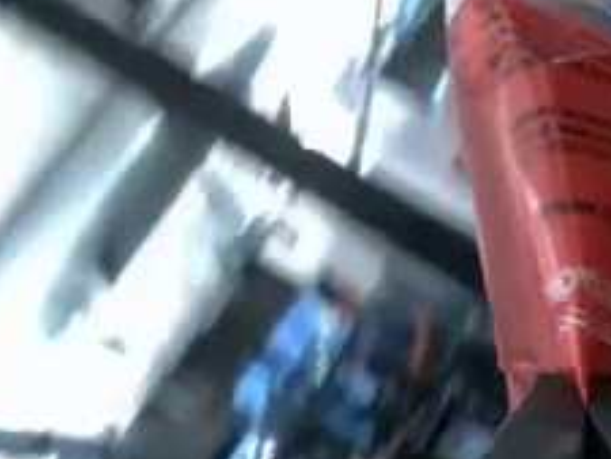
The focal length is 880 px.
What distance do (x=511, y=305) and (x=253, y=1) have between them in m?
3.65

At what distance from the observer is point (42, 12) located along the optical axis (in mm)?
665

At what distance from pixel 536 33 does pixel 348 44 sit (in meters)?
3.86

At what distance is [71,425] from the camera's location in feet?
12.09

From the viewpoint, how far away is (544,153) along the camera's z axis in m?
0.11

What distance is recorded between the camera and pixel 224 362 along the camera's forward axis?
367.5 cm

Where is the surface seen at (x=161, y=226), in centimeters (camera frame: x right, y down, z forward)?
(-55.7, -0.6, 379.7)

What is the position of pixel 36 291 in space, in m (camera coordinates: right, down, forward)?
(-1.005, 0.249, 3.691)

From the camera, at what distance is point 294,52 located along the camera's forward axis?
3.83m

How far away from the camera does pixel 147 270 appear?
3.78 metres

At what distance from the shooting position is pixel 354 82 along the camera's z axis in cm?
395.2

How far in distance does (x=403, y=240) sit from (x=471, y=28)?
476mm

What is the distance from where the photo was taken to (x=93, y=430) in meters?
3.67

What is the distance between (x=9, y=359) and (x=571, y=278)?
12.484 feet

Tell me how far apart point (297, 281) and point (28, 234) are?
3.316 feet

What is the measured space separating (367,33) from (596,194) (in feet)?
12.81

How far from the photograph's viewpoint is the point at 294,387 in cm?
360.0

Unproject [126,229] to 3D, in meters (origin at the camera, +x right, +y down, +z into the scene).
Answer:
(-0.692, 0.006, 3.792)
